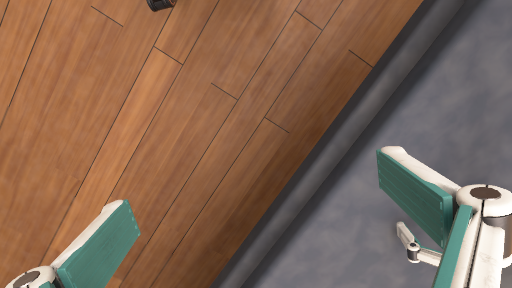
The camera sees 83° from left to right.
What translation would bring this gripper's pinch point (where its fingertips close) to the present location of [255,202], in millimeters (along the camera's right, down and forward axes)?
(-1, 243, 1177)

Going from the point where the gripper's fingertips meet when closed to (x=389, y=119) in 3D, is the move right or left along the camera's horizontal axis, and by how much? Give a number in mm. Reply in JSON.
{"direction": "right", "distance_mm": 204}

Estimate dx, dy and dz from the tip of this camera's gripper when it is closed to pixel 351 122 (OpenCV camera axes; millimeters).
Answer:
(165, -65, 325)

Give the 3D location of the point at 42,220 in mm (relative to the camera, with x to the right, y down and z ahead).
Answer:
(-1003, 359, 1363)

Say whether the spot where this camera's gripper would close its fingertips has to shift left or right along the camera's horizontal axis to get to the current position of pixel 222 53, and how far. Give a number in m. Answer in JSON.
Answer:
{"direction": "left", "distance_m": 0.131}

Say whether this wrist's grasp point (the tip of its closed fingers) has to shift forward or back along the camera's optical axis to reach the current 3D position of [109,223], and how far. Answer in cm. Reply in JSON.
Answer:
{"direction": "back", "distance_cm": 2.2}

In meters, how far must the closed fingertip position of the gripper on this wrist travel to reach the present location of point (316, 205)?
0.346

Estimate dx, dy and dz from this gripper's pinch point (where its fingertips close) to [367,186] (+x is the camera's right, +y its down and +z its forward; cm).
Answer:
(18.1, 4.0, 29.6)

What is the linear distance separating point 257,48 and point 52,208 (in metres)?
1.182

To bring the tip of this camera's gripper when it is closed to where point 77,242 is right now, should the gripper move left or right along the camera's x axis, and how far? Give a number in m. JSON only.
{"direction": "left", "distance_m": 0.079}

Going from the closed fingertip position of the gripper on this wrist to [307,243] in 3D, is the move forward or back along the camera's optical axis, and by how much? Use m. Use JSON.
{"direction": "forward", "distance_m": 0.327}

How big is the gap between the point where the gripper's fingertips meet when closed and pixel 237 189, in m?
1.173

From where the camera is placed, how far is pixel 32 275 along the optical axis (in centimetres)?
11.3

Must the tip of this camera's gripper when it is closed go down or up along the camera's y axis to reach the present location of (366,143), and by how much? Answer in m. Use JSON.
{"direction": "up", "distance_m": 0.029}

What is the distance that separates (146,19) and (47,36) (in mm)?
392

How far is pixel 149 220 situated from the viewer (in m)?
1.370

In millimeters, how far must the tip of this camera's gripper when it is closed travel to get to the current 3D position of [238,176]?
1145

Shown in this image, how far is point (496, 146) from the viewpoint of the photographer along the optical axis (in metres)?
0.448

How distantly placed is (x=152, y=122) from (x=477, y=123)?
1.105 metres

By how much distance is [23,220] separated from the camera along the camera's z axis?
53.61 inches
